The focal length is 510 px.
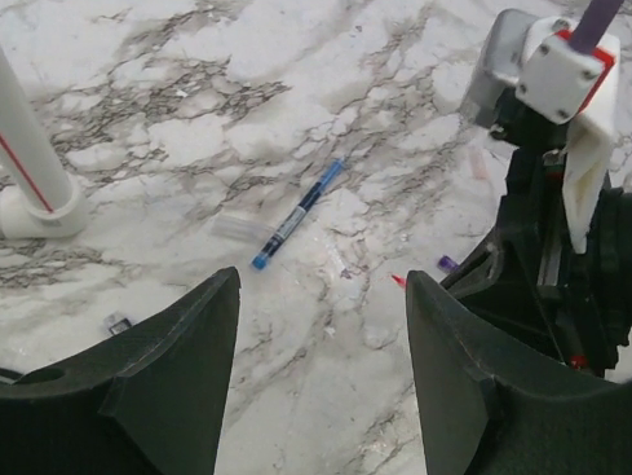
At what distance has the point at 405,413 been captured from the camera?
374mm

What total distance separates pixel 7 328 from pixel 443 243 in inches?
12.72

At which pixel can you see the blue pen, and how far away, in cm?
[300, 211], 39.5 cm

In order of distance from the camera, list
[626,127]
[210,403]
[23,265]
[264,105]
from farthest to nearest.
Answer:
1. [626,127]
2. [264,105]
3. [23,265]
4. [210,403]

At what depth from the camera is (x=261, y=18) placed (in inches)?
17.93

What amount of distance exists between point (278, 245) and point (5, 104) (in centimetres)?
20.9

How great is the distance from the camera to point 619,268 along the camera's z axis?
0.607 feet

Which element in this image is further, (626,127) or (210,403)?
(626,127)

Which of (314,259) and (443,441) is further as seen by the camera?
(314,259)

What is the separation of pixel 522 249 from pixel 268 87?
0.303 metres

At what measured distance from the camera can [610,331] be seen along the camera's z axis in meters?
0.202

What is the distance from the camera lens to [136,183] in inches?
14.97

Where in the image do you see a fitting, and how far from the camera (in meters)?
[38, 205], 0.300 meters

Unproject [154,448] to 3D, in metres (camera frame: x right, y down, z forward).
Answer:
(-0.027, 0.035, 0.087)

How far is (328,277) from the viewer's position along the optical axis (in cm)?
39.3

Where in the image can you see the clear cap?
(235, 227)

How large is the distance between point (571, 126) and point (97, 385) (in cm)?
14.7

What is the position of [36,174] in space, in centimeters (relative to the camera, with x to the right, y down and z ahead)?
(-14.4, -3.3, 26.7)

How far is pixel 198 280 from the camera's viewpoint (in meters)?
0.369

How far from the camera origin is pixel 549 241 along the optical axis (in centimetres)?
18.6
